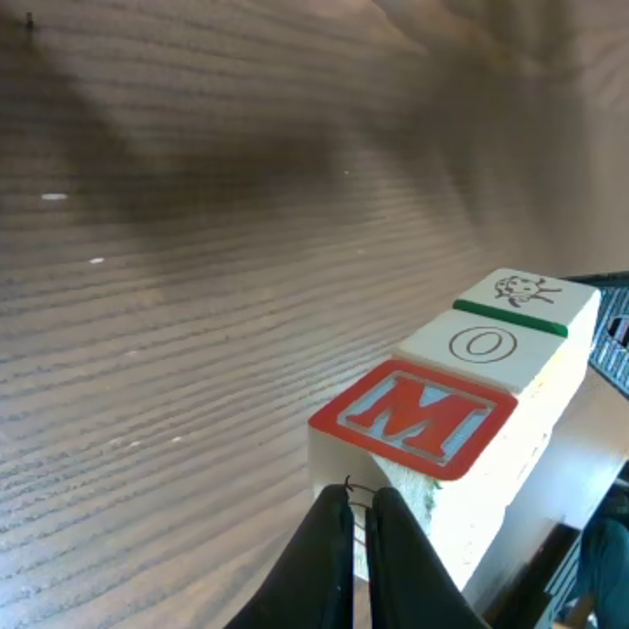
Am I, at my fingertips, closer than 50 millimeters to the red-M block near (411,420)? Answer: Yep.
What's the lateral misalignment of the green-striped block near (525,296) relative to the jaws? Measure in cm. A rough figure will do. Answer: Should be 4 centimeters right.
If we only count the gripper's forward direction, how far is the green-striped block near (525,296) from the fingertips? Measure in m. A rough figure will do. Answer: The green-striped block near (525,296): 0.06 meters.
